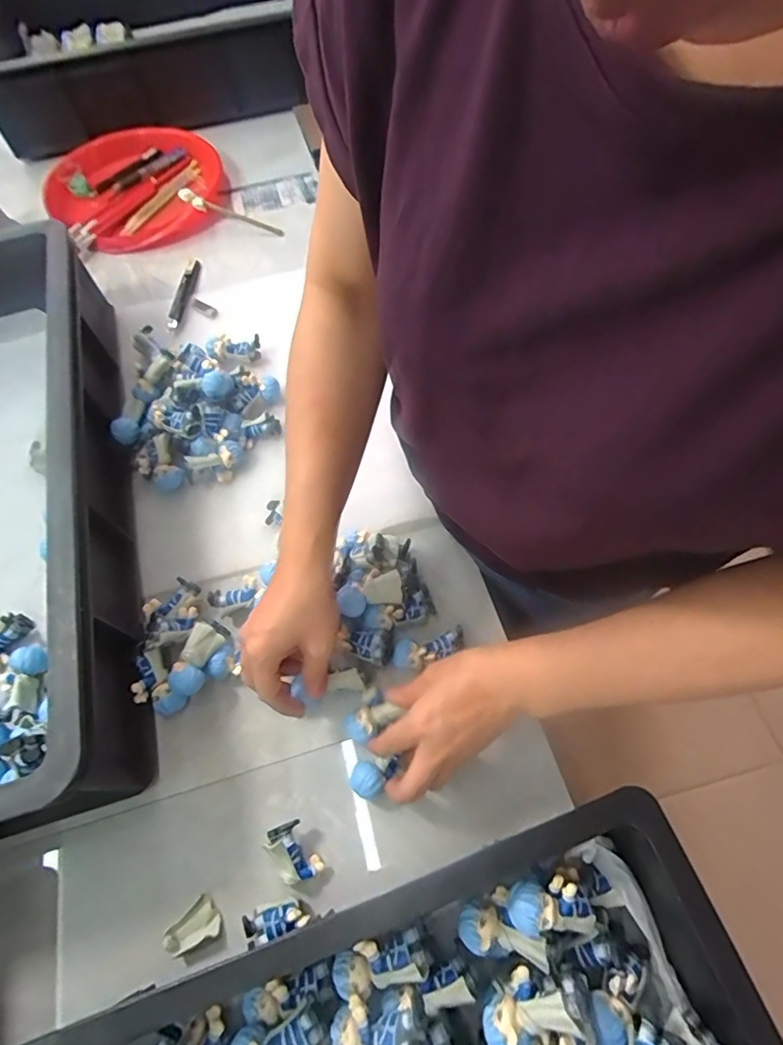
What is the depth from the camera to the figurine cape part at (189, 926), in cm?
37.4
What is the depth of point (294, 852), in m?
0.376
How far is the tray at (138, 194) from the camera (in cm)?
78.7
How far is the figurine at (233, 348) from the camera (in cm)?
61.4
